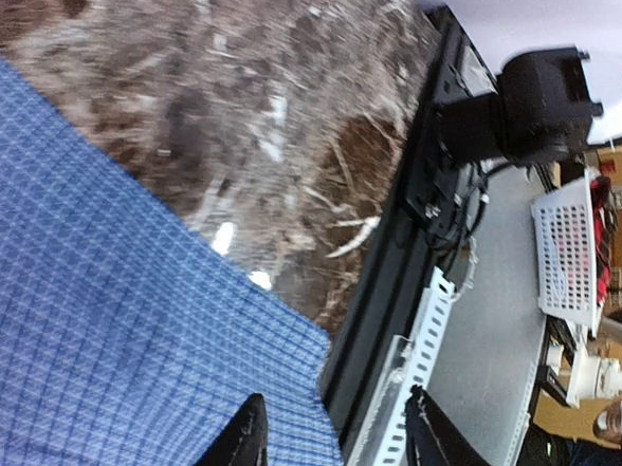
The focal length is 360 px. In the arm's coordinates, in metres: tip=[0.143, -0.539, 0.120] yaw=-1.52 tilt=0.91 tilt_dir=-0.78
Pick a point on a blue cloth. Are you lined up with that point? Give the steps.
Blue cloth: at (138, 338)
Where the gripper would land if lowered straight down: (207, 352)
Error right in the picture ≈ -0.034 m
Error up in the picture ≈ 0.009 m
Picture right, in the arm's axes = (cos(yaw), sin(yaw)) = (cos(-1.52), sin(-1.52)) = (0.051, -0.999)
Picture up, in the arm's axes = (-sin(yaw), cos(yaw)) = (0.999, 0.051)
Move = error right × picture right + error up × picture up = -0.034 × (0.051, -0.999) + 0.009 × (0.999, 0.051) = (0.007, 0.034) m
New position = tip + move = (0.143, -0.539) + (0.007, 0.034) = (0.150, -0.505) m
Distance to move = √(0.007² + 0.034²) = 0.035 m
Lined up (within 0.02 m)? 0.035 ≥ 0.02, so no
